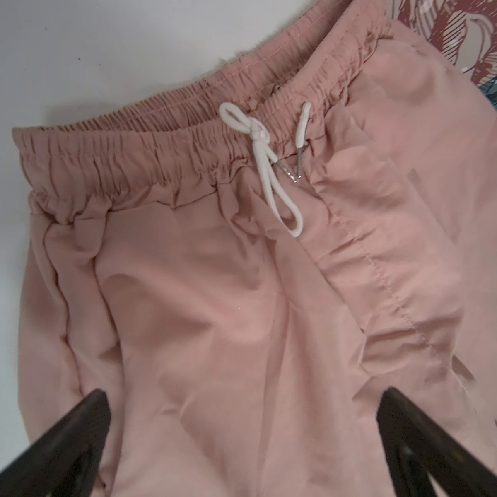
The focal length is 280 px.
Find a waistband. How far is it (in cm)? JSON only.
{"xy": [165, 140], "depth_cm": 17.9}
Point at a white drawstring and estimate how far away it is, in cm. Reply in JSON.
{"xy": [251, 126], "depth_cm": 19.3}
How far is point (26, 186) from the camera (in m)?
0.156
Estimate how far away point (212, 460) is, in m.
0.165
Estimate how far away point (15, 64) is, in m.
0.159
